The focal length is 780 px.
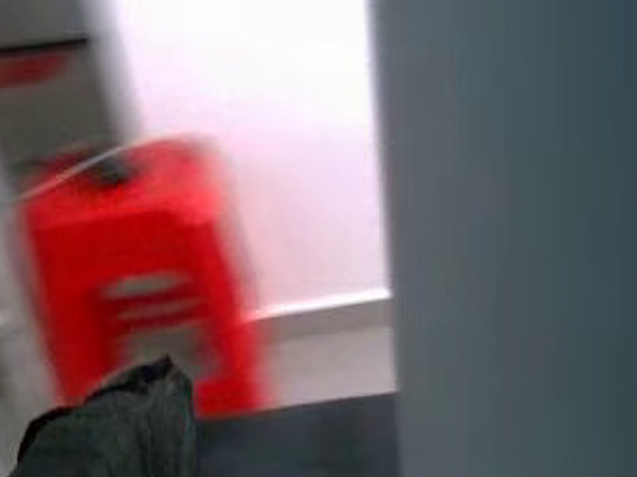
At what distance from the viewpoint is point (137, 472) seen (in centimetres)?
7.8

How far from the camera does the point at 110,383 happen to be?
99 mm

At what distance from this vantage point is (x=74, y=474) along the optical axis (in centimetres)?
7.2

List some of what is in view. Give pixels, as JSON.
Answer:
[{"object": "red stool", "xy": [143, 277]}]

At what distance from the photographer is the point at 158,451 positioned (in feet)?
0.27

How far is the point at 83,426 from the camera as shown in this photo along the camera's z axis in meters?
0.08

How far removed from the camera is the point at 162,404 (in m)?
0.09
